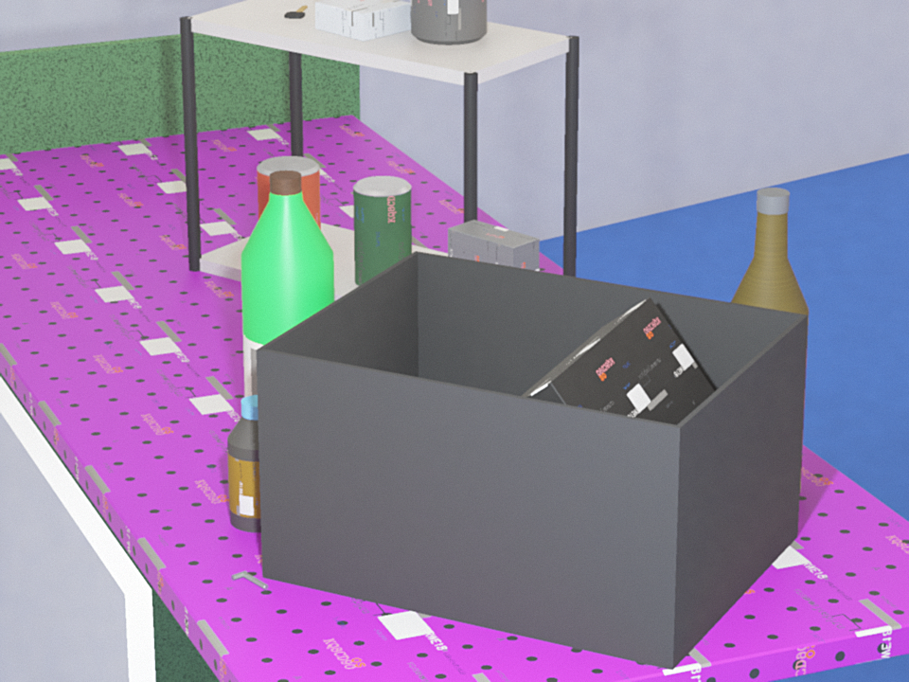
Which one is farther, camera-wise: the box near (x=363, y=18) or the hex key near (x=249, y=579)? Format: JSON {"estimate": "box"}
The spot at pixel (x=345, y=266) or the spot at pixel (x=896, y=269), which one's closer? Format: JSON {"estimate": "spot at pixel (x=345, y=266)"}
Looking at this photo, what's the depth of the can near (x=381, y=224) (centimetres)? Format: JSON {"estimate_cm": 314}
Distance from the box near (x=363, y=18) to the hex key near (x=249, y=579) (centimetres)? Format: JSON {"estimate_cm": 82}
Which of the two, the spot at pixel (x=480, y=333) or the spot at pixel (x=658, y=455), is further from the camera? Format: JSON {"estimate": "spot at pixel (x=480, y=333)"}
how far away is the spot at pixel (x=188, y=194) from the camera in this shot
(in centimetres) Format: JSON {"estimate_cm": 325}
